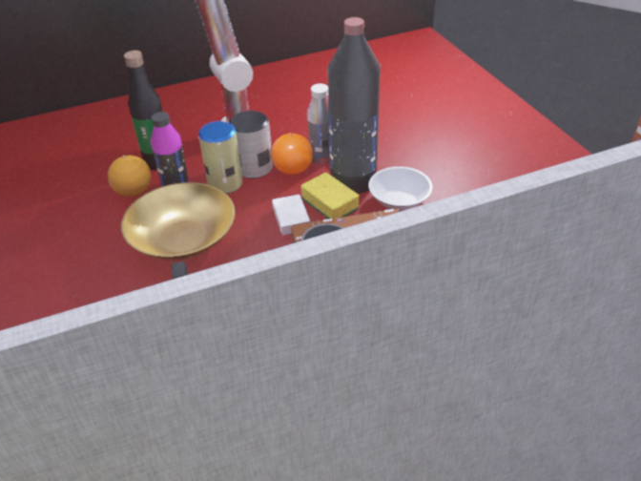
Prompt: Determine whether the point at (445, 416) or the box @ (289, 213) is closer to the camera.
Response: The point at (445, 416)

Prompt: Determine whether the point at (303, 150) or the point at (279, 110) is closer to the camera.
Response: The point at (303, 150)

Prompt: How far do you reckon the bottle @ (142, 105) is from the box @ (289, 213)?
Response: 13.3 inches

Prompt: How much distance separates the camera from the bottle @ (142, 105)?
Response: 46.3 inches

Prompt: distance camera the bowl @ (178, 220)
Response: 45.3 inches

